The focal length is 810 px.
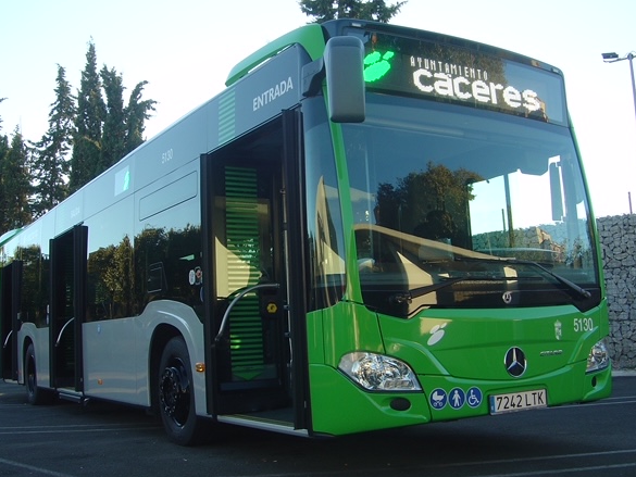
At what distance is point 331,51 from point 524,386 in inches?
109

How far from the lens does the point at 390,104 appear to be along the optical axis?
599 centimetres

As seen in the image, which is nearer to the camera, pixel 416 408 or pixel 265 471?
pixel 416 408

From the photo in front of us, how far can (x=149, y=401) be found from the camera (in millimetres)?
8509

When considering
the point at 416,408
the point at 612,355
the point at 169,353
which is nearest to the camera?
the point at 416,408

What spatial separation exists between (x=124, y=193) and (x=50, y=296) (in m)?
3.52

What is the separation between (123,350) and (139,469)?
8.55 feet

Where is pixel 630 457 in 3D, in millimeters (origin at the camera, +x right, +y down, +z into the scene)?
(2406, 1694, 6295)

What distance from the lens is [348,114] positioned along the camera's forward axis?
5.43 metres

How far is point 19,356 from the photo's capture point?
573 inches

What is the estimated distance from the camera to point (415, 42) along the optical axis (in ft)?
20.5

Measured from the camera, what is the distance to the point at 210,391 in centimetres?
711

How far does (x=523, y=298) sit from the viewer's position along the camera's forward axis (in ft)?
19.9

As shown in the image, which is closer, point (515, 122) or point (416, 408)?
point (416, 408)

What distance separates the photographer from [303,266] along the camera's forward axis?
5.80 metres

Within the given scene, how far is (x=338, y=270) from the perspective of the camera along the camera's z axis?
5.58m

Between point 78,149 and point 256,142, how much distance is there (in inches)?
1518

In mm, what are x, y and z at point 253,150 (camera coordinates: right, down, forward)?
(-585, -803, 7413)

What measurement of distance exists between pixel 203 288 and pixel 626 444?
3.89m

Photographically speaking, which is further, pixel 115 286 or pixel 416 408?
pixel 115 286

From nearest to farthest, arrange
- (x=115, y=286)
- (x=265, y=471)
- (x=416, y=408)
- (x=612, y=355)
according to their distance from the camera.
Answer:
(x=416, y=408), (x=265, y=471), (x=115, y=286), (x=612, y=355)

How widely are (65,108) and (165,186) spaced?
4382cm

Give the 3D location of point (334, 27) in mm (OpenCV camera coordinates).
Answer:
(121, -1562, 6025)
